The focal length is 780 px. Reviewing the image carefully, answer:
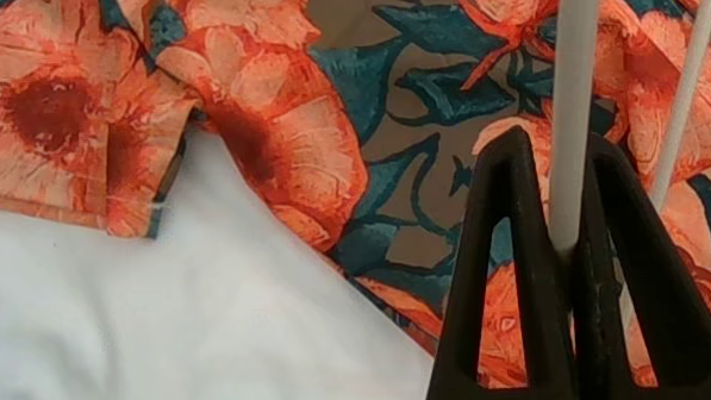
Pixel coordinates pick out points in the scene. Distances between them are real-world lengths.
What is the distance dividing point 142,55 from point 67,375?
0.439 ft

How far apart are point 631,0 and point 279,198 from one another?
184mm

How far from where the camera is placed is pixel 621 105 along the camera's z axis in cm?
32.5

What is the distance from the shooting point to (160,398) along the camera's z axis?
329 mm

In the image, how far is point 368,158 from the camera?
0.35m

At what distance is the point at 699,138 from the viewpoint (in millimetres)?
317

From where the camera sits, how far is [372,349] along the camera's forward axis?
327 mm

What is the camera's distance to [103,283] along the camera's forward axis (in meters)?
0.34

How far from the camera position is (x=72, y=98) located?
13.71 inches

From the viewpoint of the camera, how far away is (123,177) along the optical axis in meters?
0.33

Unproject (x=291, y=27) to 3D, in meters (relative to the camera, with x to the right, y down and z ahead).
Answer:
(-0.027, -0.076, 0.346)

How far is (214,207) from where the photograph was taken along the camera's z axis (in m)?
0.34

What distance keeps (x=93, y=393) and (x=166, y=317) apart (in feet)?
0.13

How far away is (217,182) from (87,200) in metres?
0.05

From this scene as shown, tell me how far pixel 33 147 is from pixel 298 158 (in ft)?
0.36

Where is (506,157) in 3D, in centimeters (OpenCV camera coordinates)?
(2.3, -0.7, 11.6)

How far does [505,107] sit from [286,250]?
0.11 meters

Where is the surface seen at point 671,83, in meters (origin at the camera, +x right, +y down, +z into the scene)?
(0.139, -0.051, 0.323)
